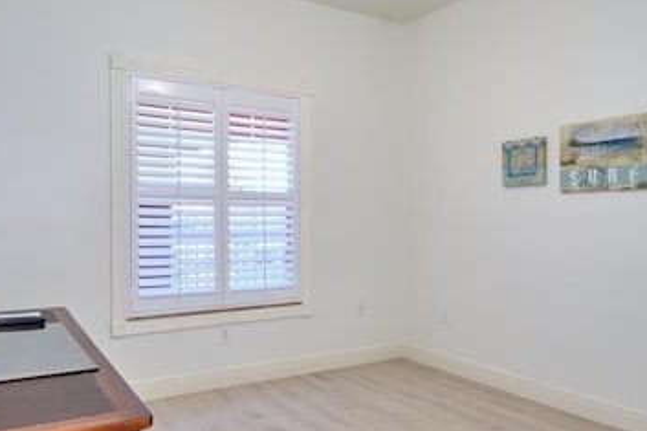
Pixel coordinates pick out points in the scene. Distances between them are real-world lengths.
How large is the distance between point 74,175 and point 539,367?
3139mm

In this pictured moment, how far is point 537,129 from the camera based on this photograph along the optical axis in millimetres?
3564

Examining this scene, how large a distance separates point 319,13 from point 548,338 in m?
2.82

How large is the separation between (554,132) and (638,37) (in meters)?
0.70

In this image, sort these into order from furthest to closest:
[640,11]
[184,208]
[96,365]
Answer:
[184,208] → [640,11] → [96,365]

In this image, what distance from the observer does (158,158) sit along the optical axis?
3468 mm

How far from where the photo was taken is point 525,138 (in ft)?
11.9

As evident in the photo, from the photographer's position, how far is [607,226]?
10.5 ft

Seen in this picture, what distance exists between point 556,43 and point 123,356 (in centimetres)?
336

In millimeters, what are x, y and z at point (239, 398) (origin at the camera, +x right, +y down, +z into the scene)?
(-547, 1160, 3522)

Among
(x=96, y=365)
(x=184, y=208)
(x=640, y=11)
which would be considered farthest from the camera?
(x=184, y=208)

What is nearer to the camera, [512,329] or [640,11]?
[640,11]

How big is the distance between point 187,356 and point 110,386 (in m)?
2.33

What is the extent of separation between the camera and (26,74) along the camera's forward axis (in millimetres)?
3033

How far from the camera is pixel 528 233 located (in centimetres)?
365

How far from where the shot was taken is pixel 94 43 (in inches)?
128

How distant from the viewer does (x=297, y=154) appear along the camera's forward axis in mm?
4060

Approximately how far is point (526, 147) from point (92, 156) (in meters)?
2.78

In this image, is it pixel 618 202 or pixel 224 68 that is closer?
pixel 618 202

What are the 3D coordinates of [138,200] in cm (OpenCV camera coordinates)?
(-118, -10, 340)

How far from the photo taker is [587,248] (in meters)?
3.32

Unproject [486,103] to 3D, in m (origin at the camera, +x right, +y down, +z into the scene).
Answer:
(1.16, -0.81, 3.91)
